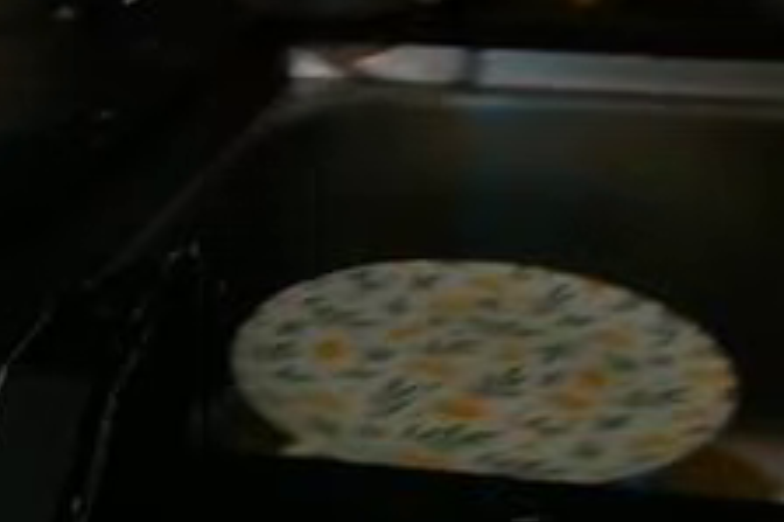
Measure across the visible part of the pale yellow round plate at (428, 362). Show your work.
Physical span ≈ 19.4 cm
Endpoints: (236, 345), (734, 390)
Apparent span = √((734 − 236)² + (390 − 345)²) = 500 px
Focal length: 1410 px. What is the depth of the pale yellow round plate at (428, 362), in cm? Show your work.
Distance = focal length × physical span / apparent span = 1410 × 19.4 / 500 = 54.7 cm
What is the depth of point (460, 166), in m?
0.680
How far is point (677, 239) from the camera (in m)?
0.674
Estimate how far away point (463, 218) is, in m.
0.680
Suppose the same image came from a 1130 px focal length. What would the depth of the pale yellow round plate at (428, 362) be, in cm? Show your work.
Distance = focal length × physical span / apparent span = 1130 × 19.4 / 500 = 43.8 cm
